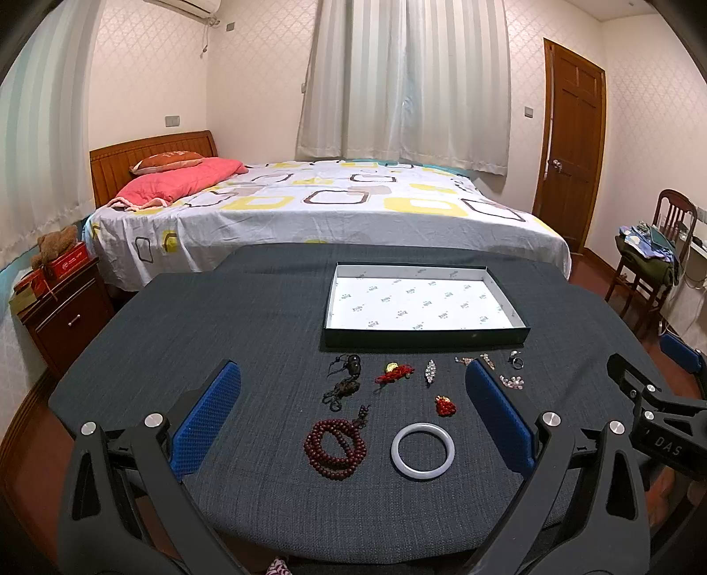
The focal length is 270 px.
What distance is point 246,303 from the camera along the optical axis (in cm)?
48.2

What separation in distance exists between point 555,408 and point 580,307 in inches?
13.67

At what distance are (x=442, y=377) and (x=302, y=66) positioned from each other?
2332 mm

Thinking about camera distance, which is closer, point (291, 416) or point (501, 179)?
point (291, 416)

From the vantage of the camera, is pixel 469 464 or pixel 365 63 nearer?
pixel 469 464

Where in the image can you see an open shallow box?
(424, 336)

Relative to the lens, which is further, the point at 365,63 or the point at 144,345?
the point at 365,63

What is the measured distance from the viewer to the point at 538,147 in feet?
5.682

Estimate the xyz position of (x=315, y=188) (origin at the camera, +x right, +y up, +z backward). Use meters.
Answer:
(-0.161, 0.410, -1.092)

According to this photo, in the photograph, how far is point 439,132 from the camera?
68.46 inches

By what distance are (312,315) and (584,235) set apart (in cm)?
299.8

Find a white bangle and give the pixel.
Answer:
(422, 450)

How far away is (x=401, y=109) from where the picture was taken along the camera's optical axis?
1695 millimetres

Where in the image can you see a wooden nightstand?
[61, 310]

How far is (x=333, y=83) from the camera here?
163.7 centimetres

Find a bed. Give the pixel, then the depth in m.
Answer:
(317,208), 0.793 m

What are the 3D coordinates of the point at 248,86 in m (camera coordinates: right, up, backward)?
(-0.879, 1.663, -1.710)

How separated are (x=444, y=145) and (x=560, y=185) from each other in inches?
47.39

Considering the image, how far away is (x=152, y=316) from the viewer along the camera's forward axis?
0.427m

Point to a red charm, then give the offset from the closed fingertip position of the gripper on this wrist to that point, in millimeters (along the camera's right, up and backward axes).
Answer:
(446, 405), offset (111, -109, -162)

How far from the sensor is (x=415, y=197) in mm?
922

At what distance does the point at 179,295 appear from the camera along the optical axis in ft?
1.611
